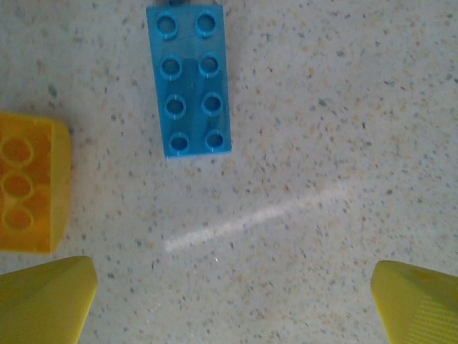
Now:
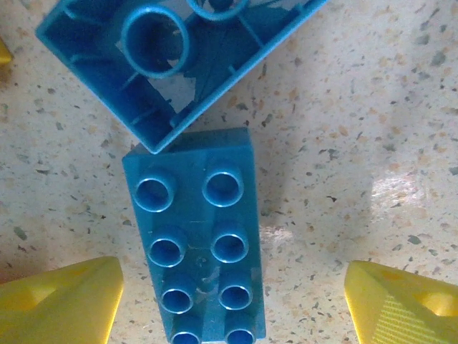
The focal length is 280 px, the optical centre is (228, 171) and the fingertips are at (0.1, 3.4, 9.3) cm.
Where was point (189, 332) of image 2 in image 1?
[182, 133]
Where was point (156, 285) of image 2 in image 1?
[161, 99]
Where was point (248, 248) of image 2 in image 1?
[220, 65]
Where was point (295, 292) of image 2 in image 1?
[250, 144]
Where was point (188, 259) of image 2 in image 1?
[183, 81]
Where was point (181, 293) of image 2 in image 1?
[178, 102]
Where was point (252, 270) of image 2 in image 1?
[223, 84]
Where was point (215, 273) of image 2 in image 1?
[200, 89]
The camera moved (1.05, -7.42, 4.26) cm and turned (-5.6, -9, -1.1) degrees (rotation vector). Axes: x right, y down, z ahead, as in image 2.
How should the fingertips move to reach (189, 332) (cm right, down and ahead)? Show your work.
Match in image 1: (182, 133)
Lens distortion: small
Without the rotation = (182, 133) rotated by (5.6, 9, 1.1) degrees = (227, 105)
Disparity in y = 105 - 332 = -227 px
Pixels from centre = 105 - 171 = -66 px
Depth = (focal length * move down - pixels from centre * move ahead) / disparity = (280 * (-7.42) - (-66) * 4.26) / (-227) = (-2077.6 - (-281.16)) / (-227) = -1796.44 / (-227) = 7.9 cm
Right of the camera = (x - centre x) * depth / focal length = (189 - 228) * 7.9 / 280 = -1.1 cm
Down from the camera = (y - centre y) * depth / focal length = (332 - 171) * 7.9 / 280 = 4.5 cm
Offset = (right, down, depth) - fingertips = (-1.1, 4.5, 7.9) - (0.1, 3.4, 9.3) = (-1.2, 1.1, -1.4) cm
Would closing now pinch that exact spot? yes
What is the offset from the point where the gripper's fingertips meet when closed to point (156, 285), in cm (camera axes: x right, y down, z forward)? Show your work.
Match in image 1: (161, 99)
Lens distortion: small
Without the rotation = (161, 99) rotated by (5.6, 9, 1.1) degrees = (207, 70)
Disparity in y = 70 - 285 = -215 px
Pixels from centre = 70 - 171 = -101 px
Depth = (focal length * move down - pixels from centre * move ahead) / disparity = (280 * (-7.42) - (-101) * 4.26) / (-215) = (-2077.6 - (-430.26)) / (-215) = -1647.34 / (-215) = 7.7 cm
Right of the camera = (x - centre x) * depth / focal length = (156 - 228) * 7.7 / 280 = -2.0 cm
Down from the camera = (y - centre y) * depth / focal length = (285 - 171) * 7.7 / 280 = 3.1 cm
Offset = (right, down, depth) - fingertips = (-2.0, 3.1, 7.7) - (0.1, 3.4, 9.3) = (-2.1, -0.3, -1.6) cm
Would closing now pinch that exact spot? maybe
